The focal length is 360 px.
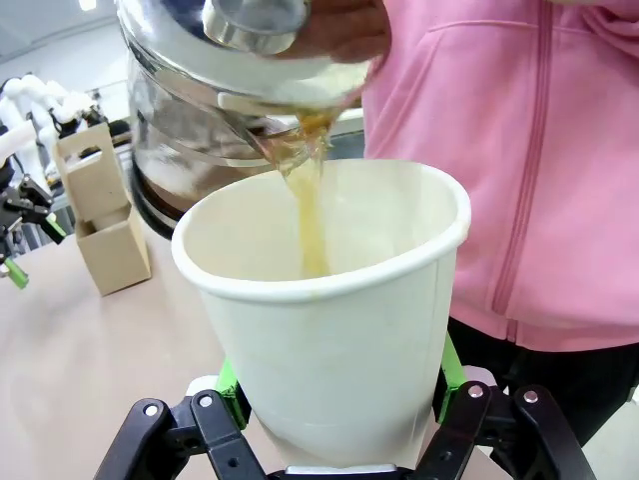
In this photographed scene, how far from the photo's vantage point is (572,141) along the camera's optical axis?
16.8 cm

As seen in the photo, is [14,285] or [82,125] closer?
[14,285]

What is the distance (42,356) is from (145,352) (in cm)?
16.0

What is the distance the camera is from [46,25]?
377.3 centimetres

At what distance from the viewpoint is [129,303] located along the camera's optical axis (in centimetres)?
43.4

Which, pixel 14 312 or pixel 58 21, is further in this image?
pixel 58 21

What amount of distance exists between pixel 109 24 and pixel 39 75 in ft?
4.677

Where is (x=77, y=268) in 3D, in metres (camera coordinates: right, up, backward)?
(-0.425, -0.037, -0.542)

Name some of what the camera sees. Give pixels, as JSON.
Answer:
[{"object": "drink", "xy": [311, 219]}]

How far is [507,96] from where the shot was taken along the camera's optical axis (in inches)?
7.47

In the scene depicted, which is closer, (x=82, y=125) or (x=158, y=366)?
(x=158, y=366)

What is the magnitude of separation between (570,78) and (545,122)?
32mm

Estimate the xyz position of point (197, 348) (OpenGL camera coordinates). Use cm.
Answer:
(-12.5, -10.4, -35.0)

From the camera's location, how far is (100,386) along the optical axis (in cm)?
30.6

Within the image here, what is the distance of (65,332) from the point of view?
0.388m

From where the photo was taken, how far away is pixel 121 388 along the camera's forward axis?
304 mm

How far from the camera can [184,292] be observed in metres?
0.446

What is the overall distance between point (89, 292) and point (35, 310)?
4.13 inches
